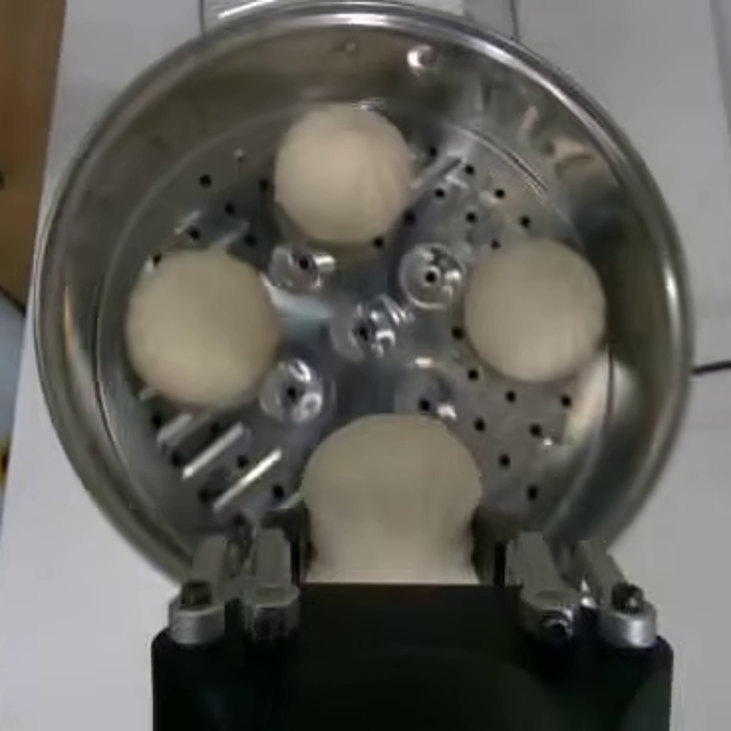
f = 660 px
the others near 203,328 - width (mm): 73
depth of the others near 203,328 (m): 0.306
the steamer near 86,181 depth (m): 0.294
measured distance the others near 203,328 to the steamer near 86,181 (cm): 8.3
